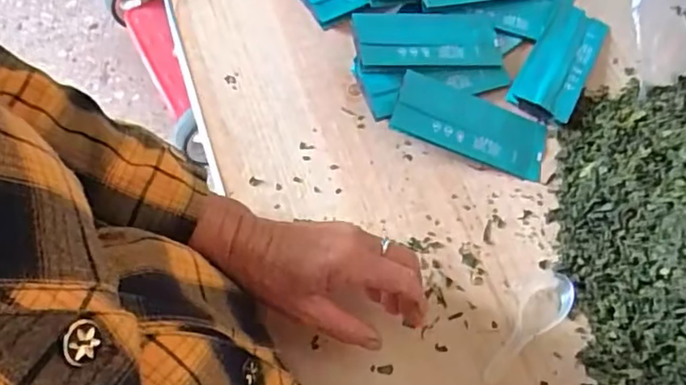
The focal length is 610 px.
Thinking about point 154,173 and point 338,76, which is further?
point 338,76

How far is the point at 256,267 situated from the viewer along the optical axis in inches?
15.00

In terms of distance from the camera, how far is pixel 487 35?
556mm

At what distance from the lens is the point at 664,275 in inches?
17.33

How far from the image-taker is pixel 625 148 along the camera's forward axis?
0.49 meters

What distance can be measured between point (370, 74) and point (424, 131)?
0.07m

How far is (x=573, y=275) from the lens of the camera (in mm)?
473

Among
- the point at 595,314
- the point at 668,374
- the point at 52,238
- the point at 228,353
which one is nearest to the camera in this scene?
the point at 52,238

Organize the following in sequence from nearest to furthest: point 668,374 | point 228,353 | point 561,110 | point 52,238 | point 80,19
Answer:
point 52,238 < point 228,353 < point 668,374 < point 561,110 < point 80,19

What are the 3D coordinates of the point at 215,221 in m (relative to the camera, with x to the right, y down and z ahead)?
(-0.081, 0.018, 0.382)

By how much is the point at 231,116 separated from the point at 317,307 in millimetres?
218

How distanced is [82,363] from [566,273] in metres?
0.38

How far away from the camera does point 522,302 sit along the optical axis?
1.524ft

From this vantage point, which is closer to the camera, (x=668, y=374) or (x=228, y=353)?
(x=228, y=353)

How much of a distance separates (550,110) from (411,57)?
5.09 inches

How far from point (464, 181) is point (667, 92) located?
197 millimetres

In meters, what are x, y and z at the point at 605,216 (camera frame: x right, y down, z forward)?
(0.209, 0.019, 0.481)

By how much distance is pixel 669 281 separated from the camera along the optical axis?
1.436 feet

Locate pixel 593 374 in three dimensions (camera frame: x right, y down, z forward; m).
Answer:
(0.184, 0.133, 0.444)

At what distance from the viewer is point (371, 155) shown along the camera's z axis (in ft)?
1.70

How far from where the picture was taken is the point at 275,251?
0.38 m

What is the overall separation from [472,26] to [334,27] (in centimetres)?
12.7
